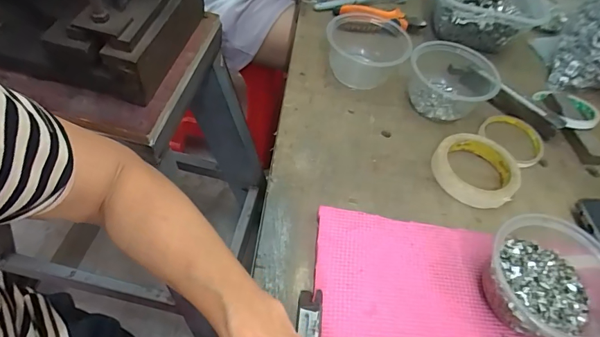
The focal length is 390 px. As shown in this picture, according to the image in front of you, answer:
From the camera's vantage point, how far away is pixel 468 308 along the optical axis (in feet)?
1.222

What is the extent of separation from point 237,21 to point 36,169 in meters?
0.710

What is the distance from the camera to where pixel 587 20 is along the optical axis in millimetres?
611

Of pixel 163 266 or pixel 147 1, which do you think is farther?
pixel 147 1

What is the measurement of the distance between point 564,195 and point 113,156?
52.1 centimetres

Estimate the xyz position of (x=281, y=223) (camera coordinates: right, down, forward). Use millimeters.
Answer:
(-20, 59, 409)

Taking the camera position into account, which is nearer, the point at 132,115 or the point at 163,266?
the point at 163,266

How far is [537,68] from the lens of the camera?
686mm

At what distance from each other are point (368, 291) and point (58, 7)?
51.2cm

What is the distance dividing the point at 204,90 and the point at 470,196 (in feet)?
1.762

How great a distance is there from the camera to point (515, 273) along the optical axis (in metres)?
0.360

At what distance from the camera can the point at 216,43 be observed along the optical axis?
0.667 metres

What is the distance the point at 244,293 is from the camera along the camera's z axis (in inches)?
11.17

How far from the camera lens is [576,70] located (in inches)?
24.10

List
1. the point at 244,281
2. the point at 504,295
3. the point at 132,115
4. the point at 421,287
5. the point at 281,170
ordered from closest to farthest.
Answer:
the point at 244,281 → the point at 504,295 → the point at 421,287 → the point at 281,170 → the point at 132,115

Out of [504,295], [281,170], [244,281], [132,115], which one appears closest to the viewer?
[244,281]

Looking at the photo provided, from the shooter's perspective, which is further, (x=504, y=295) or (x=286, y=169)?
(x=286, y=169)

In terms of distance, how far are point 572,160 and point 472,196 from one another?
193 millimetres

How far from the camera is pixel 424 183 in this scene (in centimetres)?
47.0

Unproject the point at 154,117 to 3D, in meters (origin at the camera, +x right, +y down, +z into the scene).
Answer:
(-0.197, -0.069, 0.515)

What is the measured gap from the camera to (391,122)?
0.528 m

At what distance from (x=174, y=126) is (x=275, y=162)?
9.74 inches

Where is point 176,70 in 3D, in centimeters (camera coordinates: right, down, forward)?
(-18.6, -14.6, 57.5)
